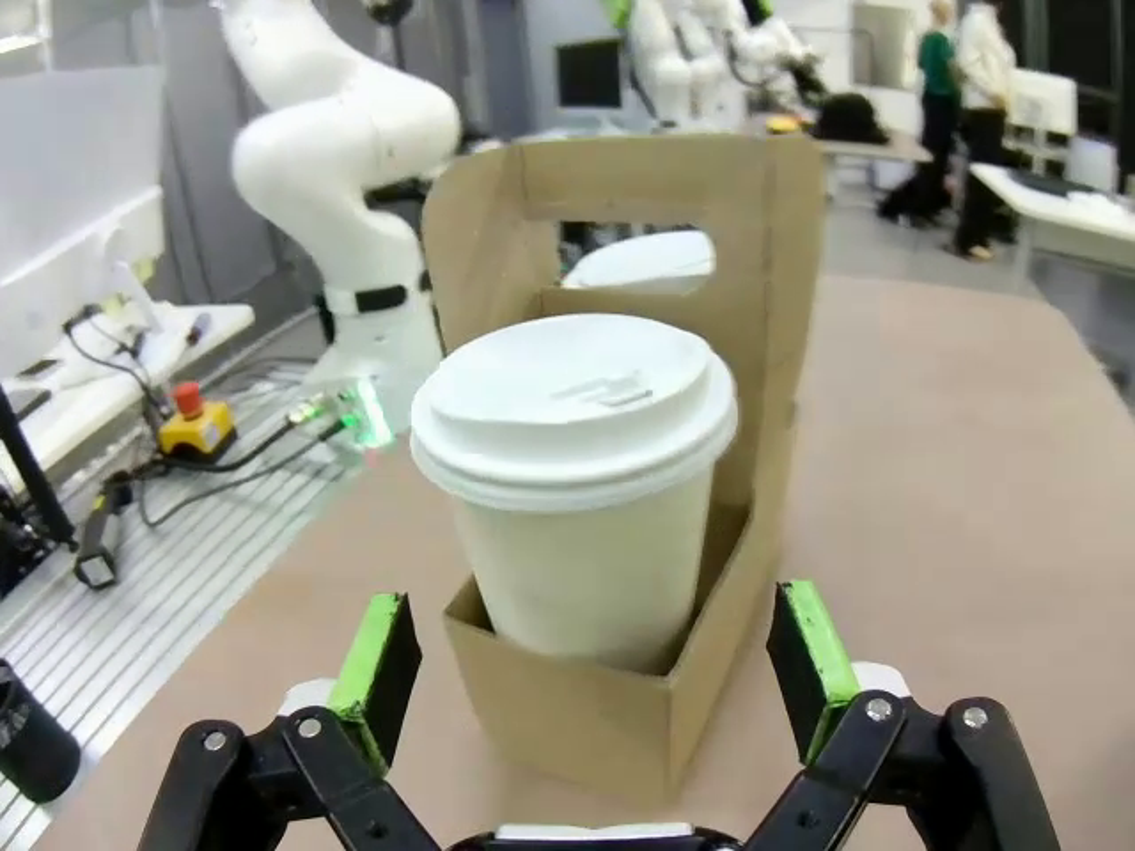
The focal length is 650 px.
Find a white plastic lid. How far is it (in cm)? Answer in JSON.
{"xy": [580, 412], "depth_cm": 14.5}
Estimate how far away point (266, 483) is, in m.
0.708
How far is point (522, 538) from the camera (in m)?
0.158
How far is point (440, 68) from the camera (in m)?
4.642
